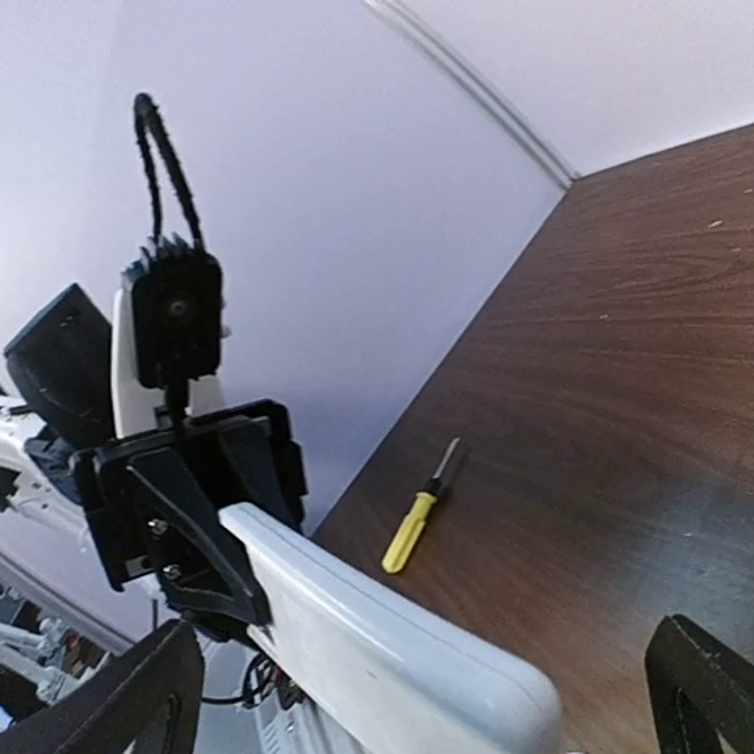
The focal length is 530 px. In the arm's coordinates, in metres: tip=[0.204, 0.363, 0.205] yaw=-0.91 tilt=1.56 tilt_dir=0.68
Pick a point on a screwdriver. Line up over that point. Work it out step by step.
Screwdriver: pixel (398, 553)
Going straight down, the gripper lands at: (426, 659)
Offset right in the image ≈ -0.207 m
Offset up in the image ≈ 0.300 m
Image right, in the arm's axes = (cos(yaw), sin(yaw)) = (cos(-0.91), sin(-0.91)) = (0.614, -0.790)
Image up, in the arm's axes = (-sin(yaw), cos(yaw)) = (0.790, 0.614)
Move = offset right × image right + offset up × image up = -0.207 × (0.614, -0.790) + 0.300 × (0.790, 0.614) = (0.110, 0.348) m
Goal = tip + move = (0.204, 0.363) + (0.110, 0.348) = (0.314, 0.711) m
Distance to move = √(0.110² + 0.348²) = 0.365 m
Already lined up (within 0.02 m)? 0.365 ≥ 0.02, so no
